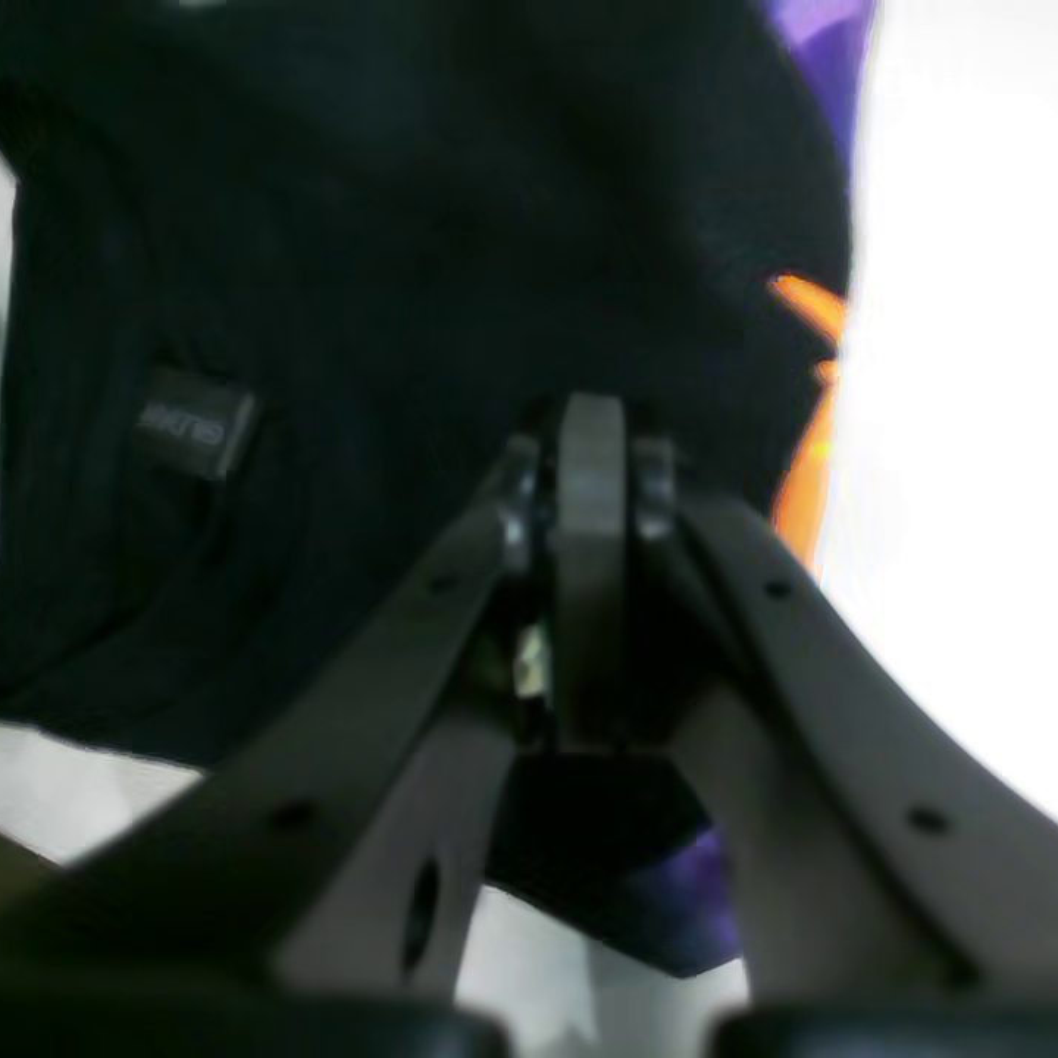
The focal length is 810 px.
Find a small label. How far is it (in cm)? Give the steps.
Location: (200, 413)
Edges: (178, 467), (211, 379)
Apparent span = sqrt((211 - 178)^2 + (467 - 379)^2) = 94 px
Real span ≈ 2.6 cm
Depth = focal length * real span / apparent span = 810 * 2.6 / 94 = 22.4 cm
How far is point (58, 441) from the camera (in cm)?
24.3
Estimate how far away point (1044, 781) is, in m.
0.17
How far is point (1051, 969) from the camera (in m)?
0.05
